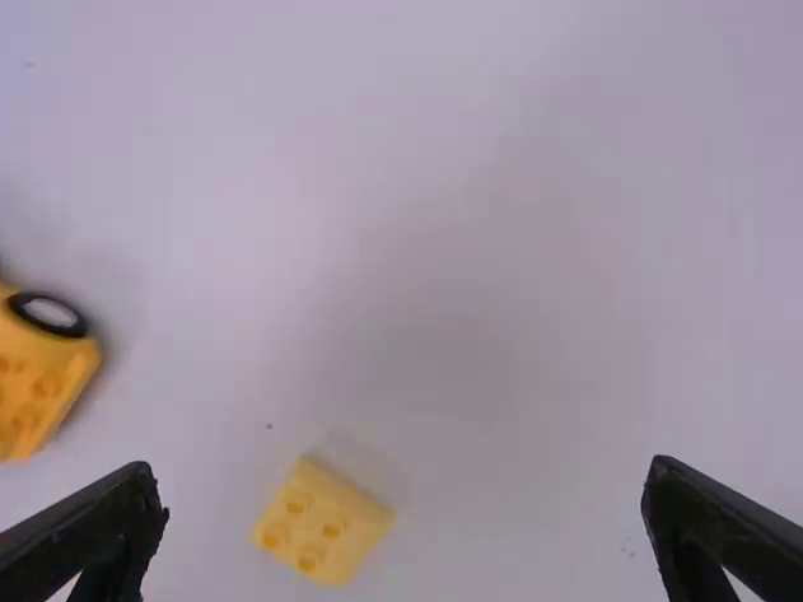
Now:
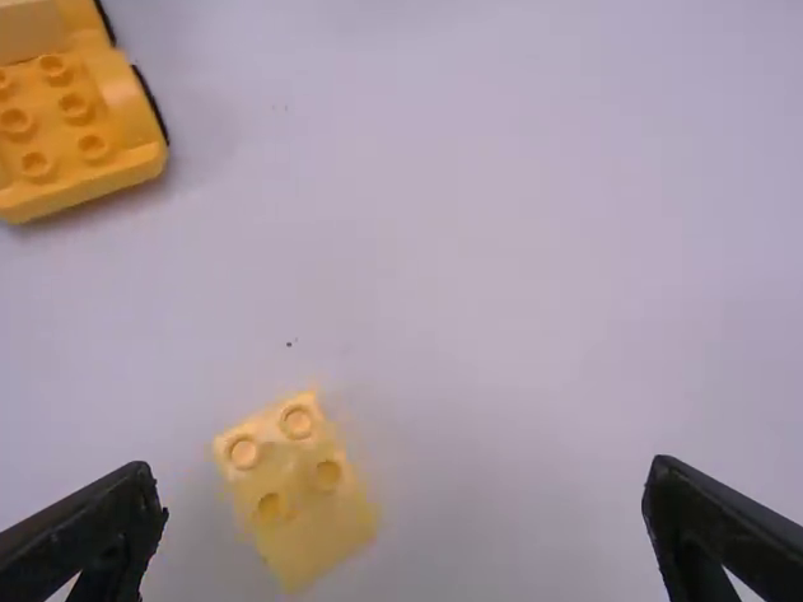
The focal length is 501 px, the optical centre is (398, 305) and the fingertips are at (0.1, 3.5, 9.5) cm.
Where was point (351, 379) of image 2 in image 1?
[325, 431]
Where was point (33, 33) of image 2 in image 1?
out of view
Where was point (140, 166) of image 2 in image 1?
[83, 373]
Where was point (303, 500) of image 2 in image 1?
[328, 547]
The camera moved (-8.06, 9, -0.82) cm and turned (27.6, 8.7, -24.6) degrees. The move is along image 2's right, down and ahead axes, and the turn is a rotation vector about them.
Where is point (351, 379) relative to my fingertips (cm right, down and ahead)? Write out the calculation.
Match in image 1: (325, 431)
Lens distortion: small
With the camera's turn undone = (325, 431) rotated by (-27.6, -8.7, 24.6) degrees = (89, 674)
Shift in y = 674 − 379 = 295 px
Pixels from centre = 674 − 305 = 369 px
Depth = (focal length × move down − pixels from centre × move ahead) / shift = (501 × 9 − 369 × (-0.82)) / 295 = (4509 − (-302.58)) / 295 = 4811.58 / 295 = 16.3 cm
Right of the camera = (x − centre x) × depth / focal length = (351 − 398) × 16.3 / 501 = -1.5 cm
Down from the camera = (y − centre y) × depth / focal length = (379 − 305) × 16.3 / 501 = 2.4 cm
From the fingertips = (right, down, depth) − fingertips = (-1.5, 2.4, 16.3) − (0.1, 3.5, 9.5) = (-1.6, -1.1, 6.8) cm
Between the fingers? no
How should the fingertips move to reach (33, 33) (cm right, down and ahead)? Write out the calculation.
Match in image 1: out of view, so can't triangulate
Depth ≈ 15.0 cm
Right of the camera ≈ -11.1 cm
Down from the camera ≈ -8.2 cm
From the fingertips = (right, down, depth) − fingertips = (-11.1, -8.2, 15.0) − (0.1, 3.5, 9.5) = (-11.2, -11.7, 5.5) cm
Between the fingers? no
